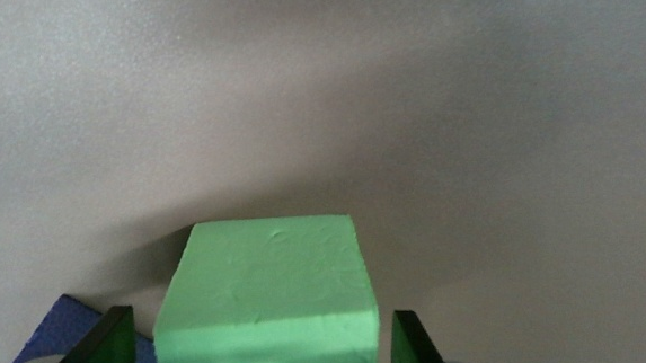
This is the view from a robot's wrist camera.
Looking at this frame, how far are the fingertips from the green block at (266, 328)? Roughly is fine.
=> 6cm.
